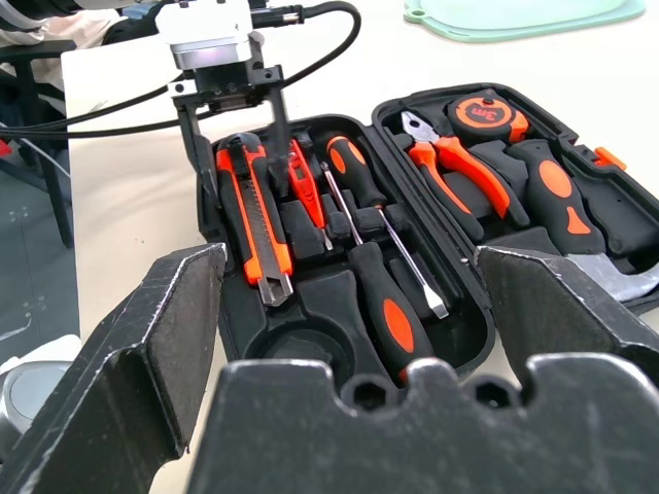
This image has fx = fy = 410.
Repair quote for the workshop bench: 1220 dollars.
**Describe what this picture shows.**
An open black case of orange-and-black hand tools lies on a pale table, with a robot gripper reaching over it and dark gripper jaws in the foreground.

**I need to know which is nearer the camera, pixel (411, 273) or pixel (415, 324).**
Pixel (415, 324).

**Tell me the distance between the camera and pixel (306, 344).**
22.5 centimeters.

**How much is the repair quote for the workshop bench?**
The repair quote is 1220 dollars.

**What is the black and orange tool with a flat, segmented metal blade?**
A utility knife.

**depth check: the ribbed orange-and-black utility knife at (252, 222) beyond pixel (195, 205)? Write 1 for yes and 0 for no.**
0

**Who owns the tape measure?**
The photo doesn't show who owns it, so I can't tell.

